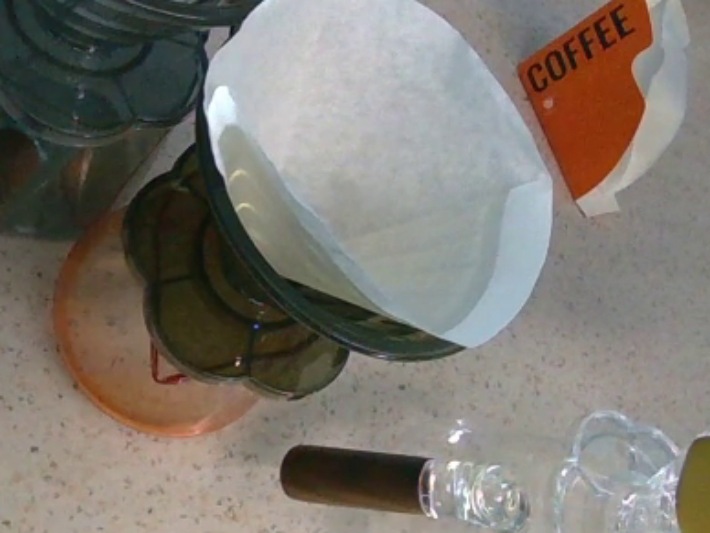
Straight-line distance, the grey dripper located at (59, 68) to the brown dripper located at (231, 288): 9.0 centimetres.
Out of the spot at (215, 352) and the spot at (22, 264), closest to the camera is the spot at (215, 352).
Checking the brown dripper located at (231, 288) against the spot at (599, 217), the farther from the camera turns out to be the spot at (599, 217).
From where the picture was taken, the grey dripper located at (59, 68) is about 21.9 centimetres away.
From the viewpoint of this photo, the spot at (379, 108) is 22.1 centimetres away.
